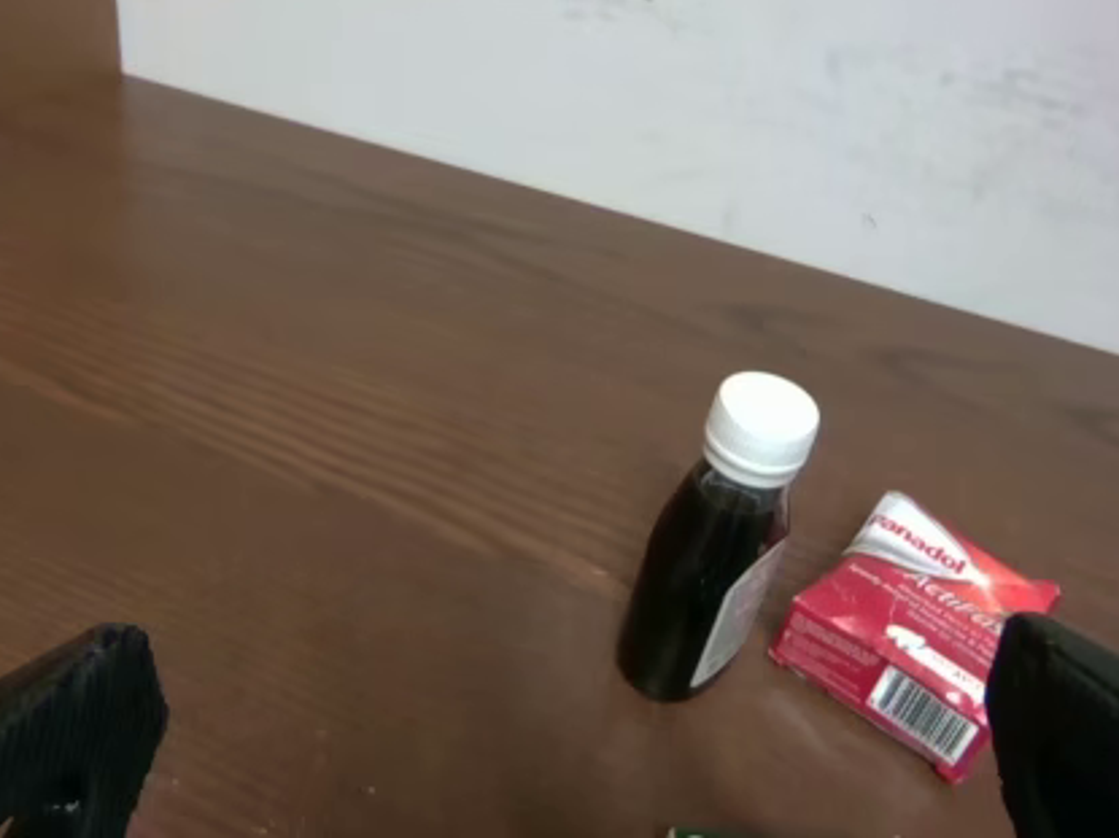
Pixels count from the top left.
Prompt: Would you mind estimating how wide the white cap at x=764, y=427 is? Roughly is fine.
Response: ~3 centimeters

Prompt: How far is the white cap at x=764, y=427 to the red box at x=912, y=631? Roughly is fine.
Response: ~10 centimeters

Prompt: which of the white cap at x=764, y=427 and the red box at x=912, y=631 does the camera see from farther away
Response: the red box

